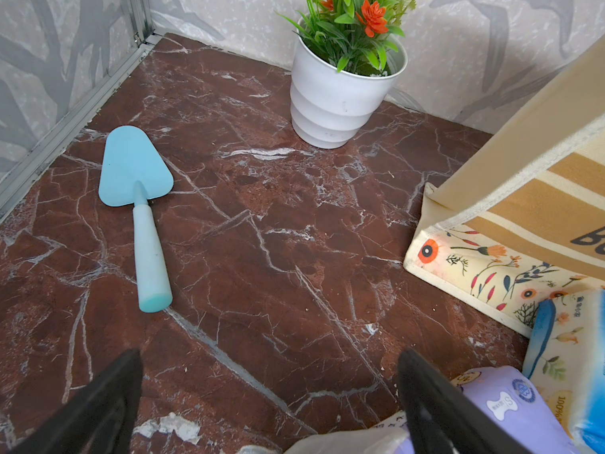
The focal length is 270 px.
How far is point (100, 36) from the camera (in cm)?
41.8
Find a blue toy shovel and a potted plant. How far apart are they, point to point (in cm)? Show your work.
Blue toy shovel: pixel (136, 178), depth ≈ 29.1 cm
Potted plant: pixel (350, 61), depth ≈ 27.4 cm
Difference in the image plane ≈ 25.1 cm
Depth difference = 29.1 - 27.4 = 1.7 cm
Straight-line distance = √(difference in the image plane² + depth difference²) = √(25.1² + 1.7²) = 25.2 cm
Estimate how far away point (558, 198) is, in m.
0.196
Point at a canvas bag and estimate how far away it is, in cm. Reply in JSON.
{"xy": [538, 225], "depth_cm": 22.0}
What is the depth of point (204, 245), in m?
0.277
